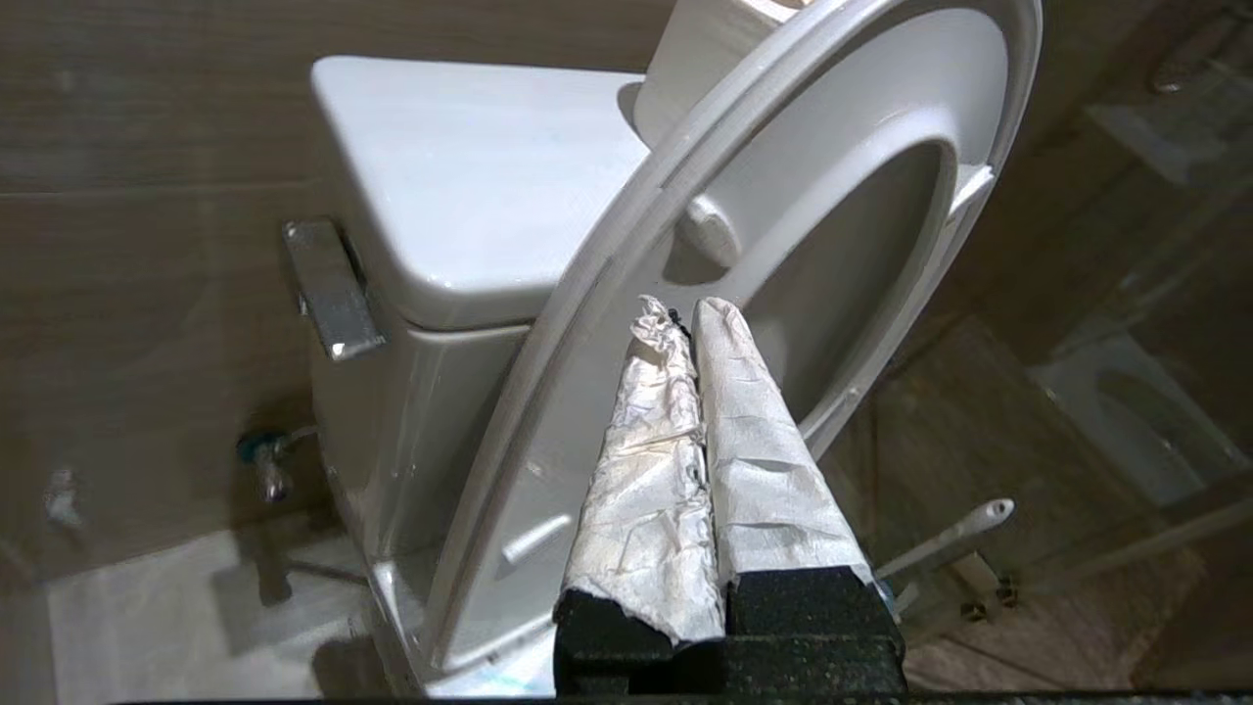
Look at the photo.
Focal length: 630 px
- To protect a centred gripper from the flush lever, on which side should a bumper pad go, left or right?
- Left
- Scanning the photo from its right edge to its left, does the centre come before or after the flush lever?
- Before
